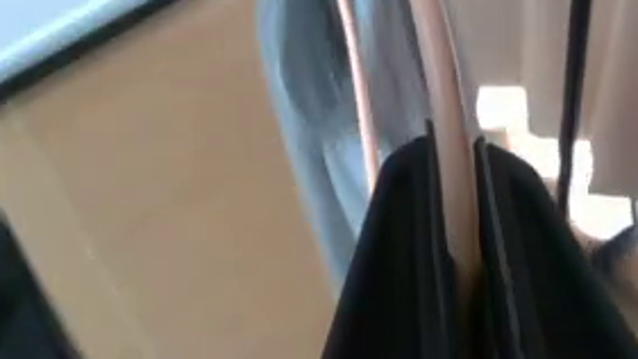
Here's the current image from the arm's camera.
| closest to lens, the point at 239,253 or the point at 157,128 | the point at 239,253 |
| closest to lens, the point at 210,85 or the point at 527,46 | the point at 527,46 |
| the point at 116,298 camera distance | 1.4 m |
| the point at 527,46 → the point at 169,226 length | 0.8 m |
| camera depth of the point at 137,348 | 1.4 m |
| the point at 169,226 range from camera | 1.5 m |
